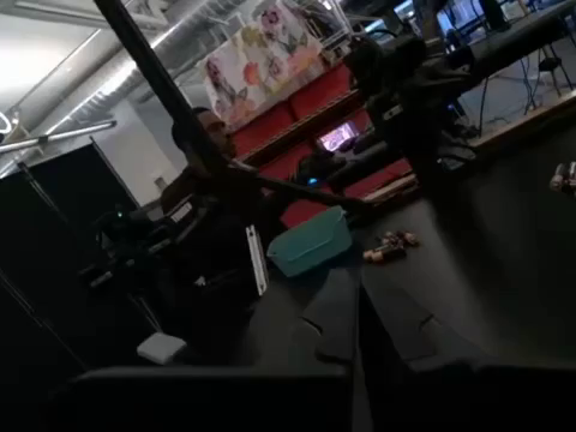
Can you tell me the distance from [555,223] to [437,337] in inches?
16.96

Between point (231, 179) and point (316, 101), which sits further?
point (316, 101)

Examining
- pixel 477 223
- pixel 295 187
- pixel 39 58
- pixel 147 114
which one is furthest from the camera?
pixel 147 114

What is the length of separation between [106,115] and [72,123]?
401 millimetres

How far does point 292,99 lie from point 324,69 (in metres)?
0.317

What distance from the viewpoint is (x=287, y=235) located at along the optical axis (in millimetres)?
764

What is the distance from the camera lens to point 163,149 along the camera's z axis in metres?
4.604

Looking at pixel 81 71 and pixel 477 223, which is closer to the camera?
pixel 477 223

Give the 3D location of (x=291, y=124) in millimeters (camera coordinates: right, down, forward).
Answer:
(27, -667, 2855)

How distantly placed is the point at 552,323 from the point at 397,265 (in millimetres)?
242

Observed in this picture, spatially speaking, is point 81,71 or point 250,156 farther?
point 81,71

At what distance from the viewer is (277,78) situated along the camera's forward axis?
266.2cm

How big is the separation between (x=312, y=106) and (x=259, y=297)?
7.387 feet

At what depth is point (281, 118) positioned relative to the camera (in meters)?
2.852

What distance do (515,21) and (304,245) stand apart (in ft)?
2.961

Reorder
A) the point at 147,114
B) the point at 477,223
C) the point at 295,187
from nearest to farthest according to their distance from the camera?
the point at 477,223, the point at 295,187, the point at 147,114

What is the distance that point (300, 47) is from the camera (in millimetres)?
2564

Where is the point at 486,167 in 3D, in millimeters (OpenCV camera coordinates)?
(345, -84, 657)

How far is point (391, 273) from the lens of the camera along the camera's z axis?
0.524 meters

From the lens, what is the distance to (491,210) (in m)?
0.517

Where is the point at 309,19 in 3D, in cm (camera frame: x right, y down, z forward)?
(14.4, -131.8, 261.8)

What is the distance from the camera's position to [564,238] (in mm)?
382

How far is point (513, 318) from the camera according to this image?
0.329 m
